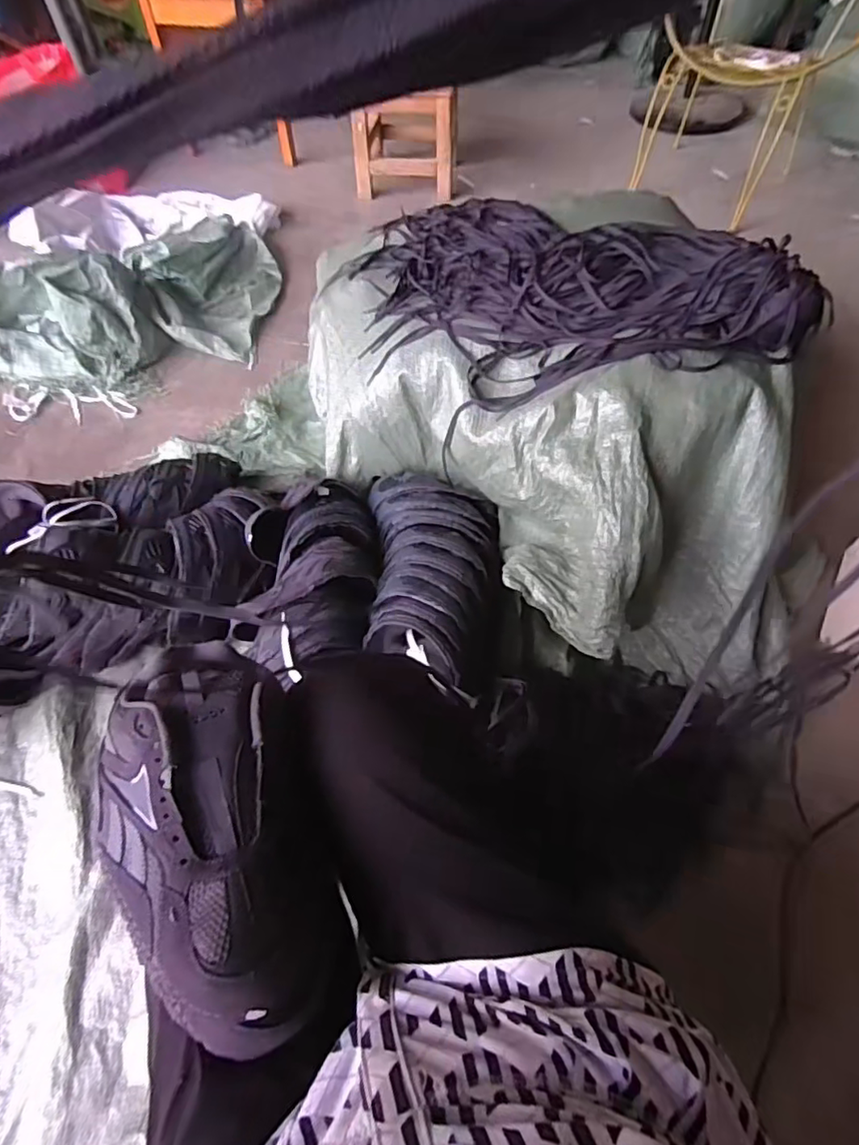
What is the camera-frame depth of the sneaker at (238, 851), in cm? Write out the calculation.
Edges: (164, 649), (272, 1052)
True size parallel to the image plane ≈ 27.7 cm
Size in the image = √((272 − 164)² + (1052 − 649)²) = 417 px
Focal length ≈ 580 px
Distance = focal length × true size / size in the image = 580 × 27.7 / 417 = 38.5 cm
